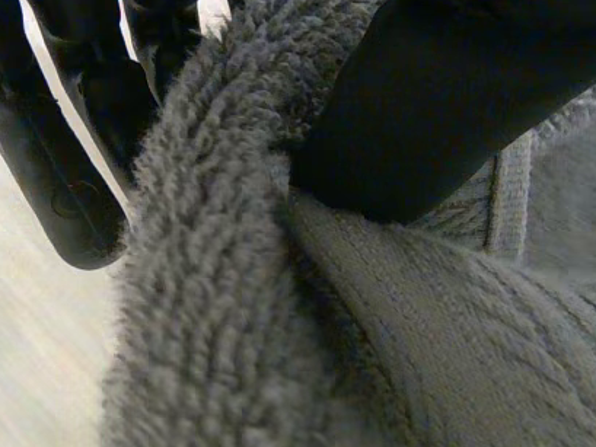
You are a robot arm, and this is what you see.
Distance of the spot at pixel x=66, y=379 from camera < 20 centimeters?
No

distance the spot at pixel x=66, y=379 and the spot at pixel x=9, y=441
7.1 centimeters

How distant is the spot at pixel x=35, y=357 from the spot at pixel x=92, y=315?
6.3 centimeters

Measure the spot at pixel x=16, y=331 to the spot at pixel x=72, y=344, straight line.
5.1 centimeters

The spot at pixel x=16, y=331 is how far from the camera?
49.3 centimeters

